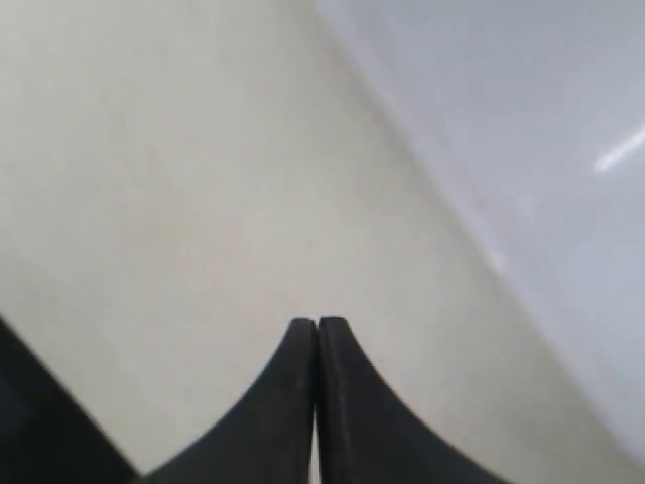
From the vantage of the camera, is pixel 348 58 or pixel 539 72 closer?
pixel 539 72

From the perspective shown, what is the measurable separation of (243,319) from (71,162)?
0.377 ft

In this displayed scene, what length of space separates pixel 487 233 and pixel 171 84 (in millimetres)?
143

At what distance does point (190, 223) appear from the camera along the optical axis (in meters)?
0.23

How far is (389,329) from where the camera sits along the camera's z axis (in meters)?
0.21

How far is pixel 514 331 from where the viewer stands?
0.636 feet

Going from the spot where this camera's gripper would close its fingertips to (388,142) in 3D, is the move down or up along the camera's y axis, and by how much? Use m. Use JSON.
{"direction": "up", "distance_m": 0.061}

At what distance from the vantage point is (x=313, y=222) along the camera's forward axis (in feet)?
0.69

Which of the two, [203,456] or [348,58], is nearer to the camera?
[203,456]

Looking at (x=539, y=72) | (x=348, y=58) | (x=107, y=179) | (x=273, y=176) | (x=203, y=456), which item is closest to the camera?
(x=203, y=456)

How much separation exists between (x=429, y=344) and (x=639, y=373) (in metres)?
0.07

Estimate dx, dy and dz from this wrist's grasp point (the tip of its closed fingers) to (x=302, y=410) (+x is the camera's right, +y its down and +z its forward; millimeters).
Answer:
(-2, -2, -43)

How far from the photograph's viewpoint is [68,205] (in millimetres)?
259

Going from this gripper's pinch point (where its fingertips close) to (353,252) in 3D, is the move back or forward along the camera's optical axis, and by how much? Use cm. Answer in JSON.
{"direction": "forward", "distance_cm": 8.8}

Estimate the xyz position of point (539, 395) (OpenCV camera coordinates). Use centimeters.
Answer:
(8.6, 6.8, 19.6)

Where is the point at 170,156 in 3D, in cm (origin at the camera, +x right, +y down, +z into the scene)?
(-6.7, -2.9, 22.4)

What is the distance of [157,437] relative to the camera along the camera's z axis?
0.972ft

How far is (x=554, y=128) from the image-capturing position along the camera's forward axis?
16.4 centimetres

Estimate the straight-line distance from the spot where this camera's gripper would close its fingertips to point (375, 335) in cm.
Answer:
10.2

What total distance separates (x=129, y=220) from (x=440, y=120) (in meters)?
0.16

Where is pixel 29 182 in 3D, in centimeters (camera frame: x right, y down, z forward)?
(-15.2, -2.0, 26.1)

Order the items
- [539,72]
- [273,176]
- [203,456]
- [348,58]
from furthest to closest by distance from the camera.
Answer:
[273,176]
[348,58]
[539,72]
[203,456]

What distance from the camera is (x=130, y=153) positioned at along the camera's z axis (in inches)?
9.13

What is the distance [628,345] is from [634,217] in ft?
0.16

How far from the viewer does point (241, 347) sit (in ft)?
0.82

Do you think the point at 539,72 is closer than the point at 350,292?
Yes

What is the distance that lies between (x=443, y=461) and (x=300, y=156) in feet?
0.49
